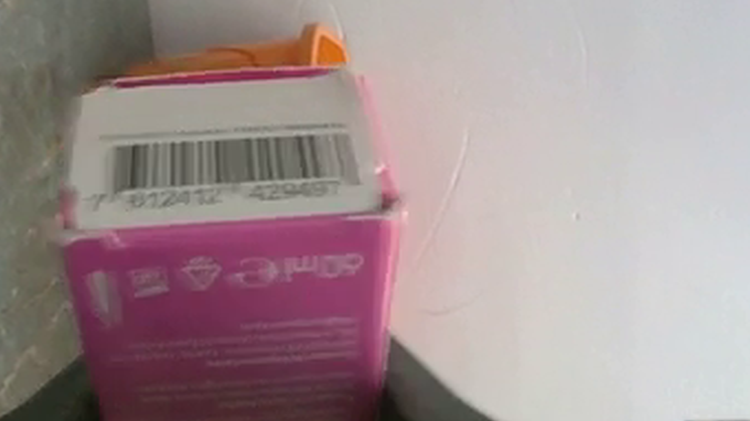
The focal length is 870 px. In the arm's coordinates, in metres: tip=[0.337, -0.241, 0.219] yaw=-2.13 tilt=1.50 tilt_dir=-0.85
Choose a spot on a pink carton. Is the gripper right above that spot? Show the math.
Pink carton: pixel (228, 199)
Going straight down, the gripper lands: left of the image
Offset right in the image ≈ -0.058 m, ignoring height (the point only appears right of the landing spot because of the viewpoint)
Offset up in the image ≈ 0.000 m
Image right, in the arm's axes = (cos(yaw), sin(yaw)) = (cos(-2.13), sin(-2.13)) = (-0.531, -0.848)
Image up, in the arm's axes = (-sin(yaw), cos(yaw)) = (0.848, -0.531)
Move = offset right × image right + offset up × image up = -0.058 × (-0.531, -0.848) + 0.000 × (0.848, -0.531) = (0.031, 0.049) m
Target = tip + move = (0.337, -0.241) + (0.031, 0.049) = (0.368, -0.192) m
Distance to move = √(0.031² + 0.049²) = 0.058 m
Lined up (within 0.02 m)? 0.058 ≥ 0.02, so no
